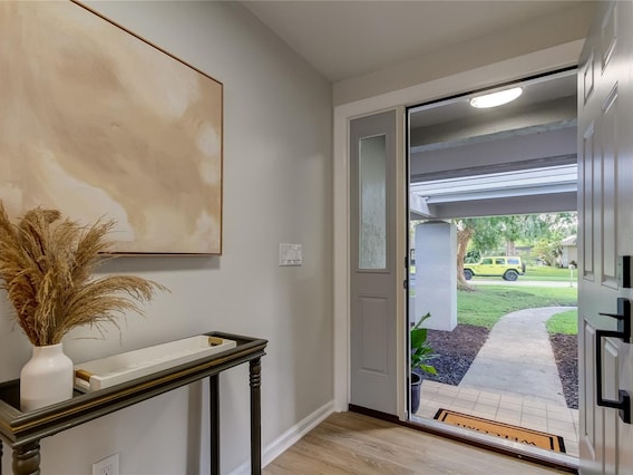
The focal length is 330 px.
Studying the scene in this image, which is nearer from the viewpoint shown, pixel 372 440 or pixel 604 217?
pixel 604 217

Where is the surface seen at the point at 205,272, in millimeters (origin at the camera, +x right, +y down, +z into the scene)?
(-515, 163, 1540)

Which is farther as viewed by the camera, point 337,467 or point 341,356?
point 341,356

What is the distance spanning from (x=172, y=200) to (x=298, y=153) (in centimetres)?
104

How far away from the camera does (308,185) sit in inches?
89.9

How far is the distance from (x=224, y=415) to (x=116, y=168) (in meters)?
1.24

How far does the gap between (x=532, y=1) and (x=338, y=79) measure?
1248 mm

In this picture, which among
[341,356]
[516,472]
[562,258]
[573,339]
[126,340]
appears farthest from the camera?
[562,258]

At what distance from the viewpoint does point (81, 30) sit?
1.10 m

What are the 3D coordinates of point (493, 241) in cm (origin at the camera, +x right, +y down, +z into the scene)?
(458, 10, 867)

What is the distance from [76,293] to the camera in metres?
0.88

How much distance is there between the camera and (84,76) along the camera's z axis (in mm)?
1099

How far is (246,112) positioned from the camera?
1.80 metres

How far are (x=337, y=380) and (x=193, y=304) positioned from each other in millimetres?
1475

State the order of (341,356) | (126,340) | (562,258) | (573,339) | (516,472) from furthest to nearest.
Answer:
(562,258) > (573,339) > (341,356) > (516,472) > (126,340)

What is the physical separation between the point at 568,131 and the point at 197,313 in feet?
12.1

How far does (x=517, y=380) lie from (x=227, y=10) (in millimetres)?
4194

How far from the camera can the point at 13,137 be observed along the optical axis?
0.94 m

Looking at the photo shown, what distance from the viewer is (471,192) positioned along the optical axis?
5.21 metres

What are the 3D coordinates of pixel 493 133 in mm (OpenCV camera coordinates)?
(1560, -922, 2957)

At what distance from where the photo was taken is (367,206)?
2.51m

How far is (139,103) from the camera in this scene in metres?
1.26

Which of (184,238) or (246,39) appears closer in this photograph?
(184,238)
